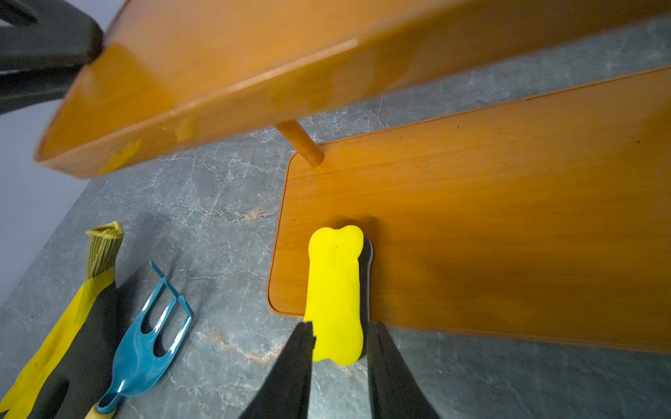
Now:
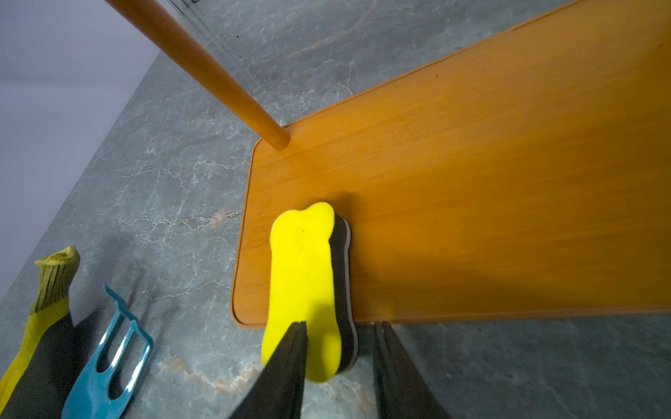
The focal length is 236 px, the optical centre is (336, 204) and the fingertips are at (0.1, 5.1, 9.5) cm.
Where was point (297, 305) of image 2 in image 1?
[329, 306]
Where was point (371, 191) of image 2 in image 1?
[393, 218]
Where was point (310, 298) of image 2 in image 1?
[340, 302]
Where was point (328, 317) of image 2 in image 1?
[353, 318]
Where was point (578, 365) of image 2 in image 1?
[535, 375]
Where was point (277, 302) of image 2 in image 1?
[312, 301]
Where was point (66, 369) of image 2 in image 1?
[113, 326]
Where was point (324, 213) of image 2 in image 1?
[355, 235]
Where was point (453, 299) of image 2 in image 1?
[450, 316]
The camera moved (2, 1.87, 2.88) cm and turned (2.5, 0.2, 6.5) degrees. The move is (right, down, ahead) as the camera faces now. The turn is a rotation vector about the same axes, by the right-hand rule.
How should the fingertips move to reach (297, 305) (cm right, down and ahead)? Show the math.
In image 1: (329, 306)
Lens distortion: small
Corrected for the turn = (329, 306) rotated by (-2.5, -0.2, -6.5) degrees = (340, 319)
Disparity in x = 340 - 297 = 43 px
Pixels from centre = 340 - 336 = 4 px
Depth = (focal length * move right - pixels from centre * move ahead) / disparity = (236 * 2 - 4 * 2.88) / 43 = (472 - 11.52) / 43 = 460.48 / 43 = 10.7 cm
Right of the camera ~ -1.8 cm
Down from the camera ~ 4.3 cm
Offset = (right, down, depth) - fingertips = (-1.8, 4.3, 10.7) - (0.1, 5.1, 9.5) = (-1.9, -0.8, 1.2) cm
Between the fingers? maybe
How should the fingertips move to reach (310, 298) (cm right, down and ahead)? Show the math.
In image 1: (340, 302)
Lens distortion: small
Corrected for the turn = (340, 302) rotated by (-2.5, -0.2, -6.5) degrees = (351, 313)
Disparity in x = 351 - 310 = 41 px
Pixels from centre = 351 - 336 = 15 px
Depth = (focal length * move right - pixels from centre * move ahead) / disparity = (236 * 2 - 15 * 2.88) / 41 = (472 - 43.2) / 41 = 428.8 / 41 = 10.5 cm
Right of the camera ~ -1.2 cm
Down from the camera ~ 3.9 cm
Offset = (right, down, depth) - fingertips = (-1.2, 3.9, 10.5) - (0.1, 5.1, 9.5) = (-1.3, -1.2, 1.0) cm
Between the fingers? maybe
